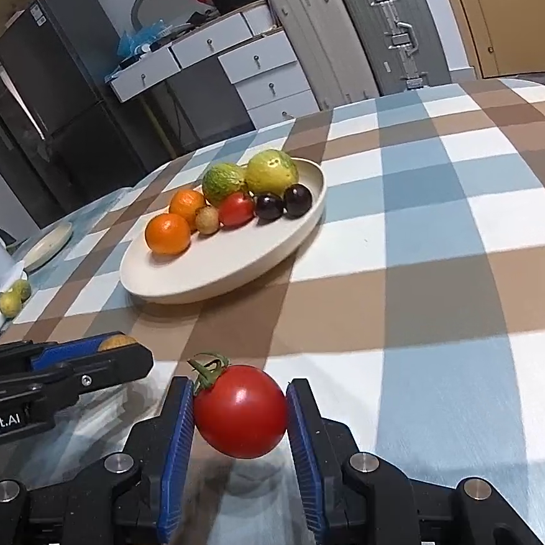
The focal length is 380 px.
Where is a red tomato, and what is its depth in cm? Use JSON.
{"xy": [239, 411], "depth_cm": 11.3}
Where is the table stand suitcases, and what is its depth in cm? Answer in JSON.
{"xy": [389, 30], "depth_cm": 119.3}
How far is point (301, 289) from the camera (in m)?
0.24
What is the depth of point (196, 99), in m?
2.08
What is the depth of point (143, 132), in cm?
201.8
